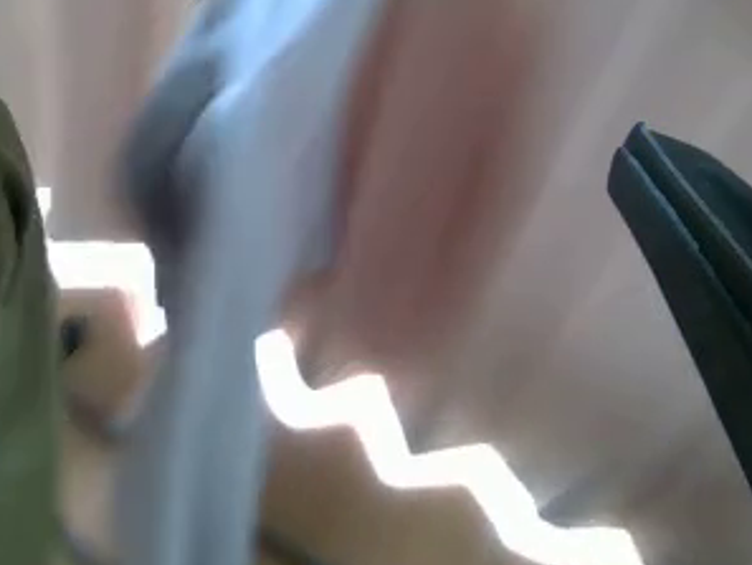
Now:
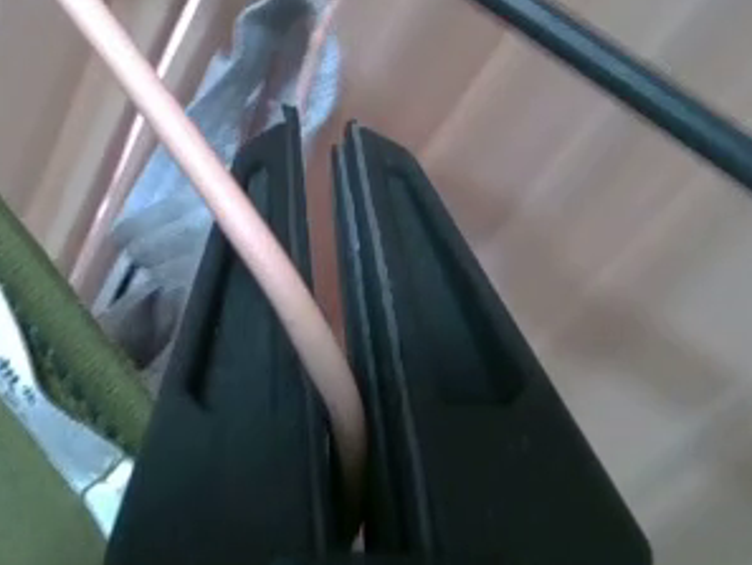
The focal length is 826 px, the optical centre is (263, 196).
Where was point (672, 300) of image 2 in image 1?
out of view
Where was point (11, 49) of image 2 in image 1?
out of view
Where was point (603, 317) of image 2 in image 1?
out of view
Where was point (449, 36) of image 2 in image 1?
out of view
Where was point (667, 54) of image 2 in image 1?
out of view
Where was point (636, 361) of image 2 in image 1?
out of view
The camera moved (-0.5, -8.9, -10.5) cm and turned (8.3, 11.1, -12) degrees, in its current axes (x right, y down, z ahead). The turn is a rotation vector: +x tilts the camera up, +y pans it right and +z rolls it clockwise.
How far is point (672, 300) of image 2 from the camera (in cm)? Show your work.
Match in image 1: out of view, so can't triangulate
Estimated depth ~ 72.5 cm
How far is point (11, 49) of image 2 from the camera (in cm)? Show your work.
Match in image 1: out of view, so can't triangulate
Estimated depth ~ 94.4 cm
